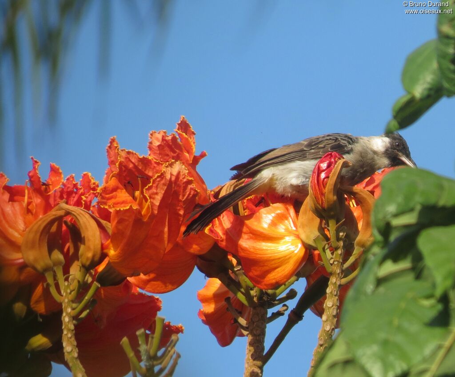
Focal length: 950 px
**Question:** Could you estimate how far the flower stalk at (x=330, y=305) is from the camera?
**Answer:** roughly 62.4 cm

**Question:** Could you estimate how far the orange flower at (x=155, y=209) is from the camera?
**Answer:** roughly 69.8 cm

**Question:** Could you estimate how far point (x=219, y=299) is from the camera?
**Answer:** roughly 80.8 cm

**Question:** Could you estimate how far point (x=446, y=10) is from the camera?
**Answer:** roughly 46.8 cm

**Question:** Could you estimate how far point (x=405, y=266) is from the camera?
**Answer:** roughly 45.6 cm

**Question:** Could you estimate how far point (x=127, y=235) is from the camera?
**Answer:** roughly 67.9 cm

